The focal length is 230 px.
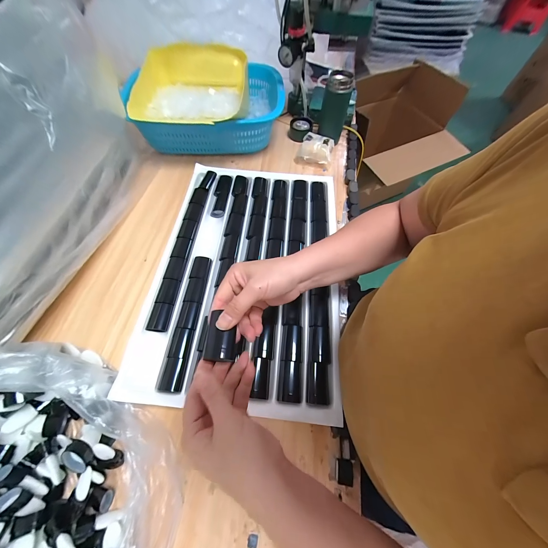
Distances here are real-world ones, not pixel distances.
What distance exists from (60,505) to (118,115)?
2.063 ft

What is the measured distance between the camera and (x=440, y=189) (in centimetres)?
26.2

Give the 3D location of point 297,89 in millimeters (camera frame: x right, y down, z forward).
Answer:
(68, -528, 666)

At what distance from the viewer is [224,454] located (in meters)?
0.204

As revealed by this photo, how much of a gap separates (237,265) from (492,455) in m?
0.260

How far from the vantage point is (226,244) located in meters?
0.471

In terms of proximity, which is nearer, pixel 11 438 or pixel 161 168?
pixel 11 438

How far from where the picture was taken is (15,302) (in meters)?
0.328

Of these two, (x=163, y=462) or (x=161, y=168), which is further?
(x=161, y=168)

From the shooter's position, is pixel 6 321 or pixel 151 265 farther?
pixel 151 265

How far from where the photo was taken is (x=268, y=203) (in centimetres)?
52.1

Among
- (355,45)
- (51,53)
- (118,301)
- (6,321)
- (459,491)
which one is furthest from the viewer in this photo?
(355,45)

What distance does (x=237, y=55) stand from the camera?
597 millimetres

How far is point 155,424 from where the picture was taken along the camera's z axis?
327 mm

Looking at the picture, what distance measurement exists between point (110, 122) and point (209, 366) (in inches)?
19.33

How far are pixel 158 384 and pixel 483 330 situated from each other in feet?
1.279

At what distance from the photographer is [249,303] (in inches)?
10.32

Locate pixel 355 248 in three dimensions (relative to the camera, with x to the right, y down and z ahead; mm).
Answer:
(110, -34, 315)

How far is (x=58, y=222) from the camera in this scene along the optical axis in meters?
0.366

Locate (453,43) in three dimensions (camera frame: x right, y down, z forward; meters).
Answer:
(0.941, -1.207, 1.220)

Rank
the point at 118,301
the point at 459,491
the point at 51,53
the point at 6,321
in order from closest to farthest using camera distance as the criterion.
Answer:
the point at 459,491
the point at 51,53
the point at 6,321
the point at 118,301

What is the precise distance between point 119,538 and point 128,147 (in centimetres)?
66.9

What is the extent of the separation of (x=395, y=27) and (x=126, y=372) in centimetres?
189.1
